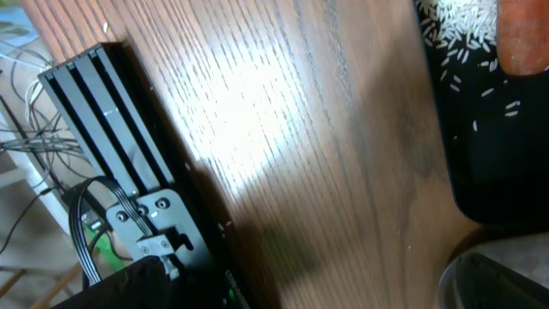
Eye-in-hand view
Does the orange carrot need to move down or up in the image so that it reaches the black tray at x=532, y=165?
Down
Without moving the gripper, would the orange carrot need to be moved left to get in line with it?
Yes
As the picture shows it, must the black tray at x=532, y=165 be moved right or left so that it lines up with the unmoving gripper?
Left
